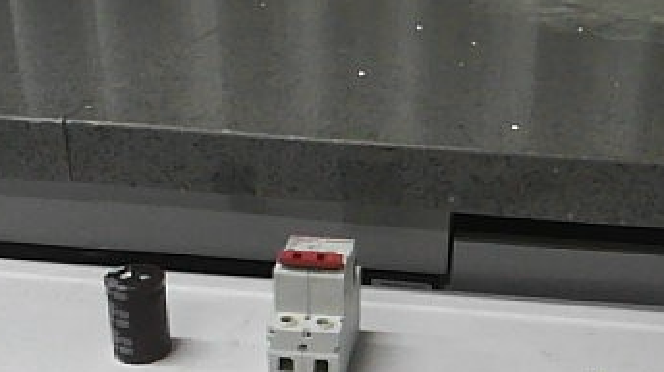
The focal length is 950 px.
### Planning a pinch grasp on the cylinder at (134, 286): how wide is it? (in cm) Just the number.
2.7

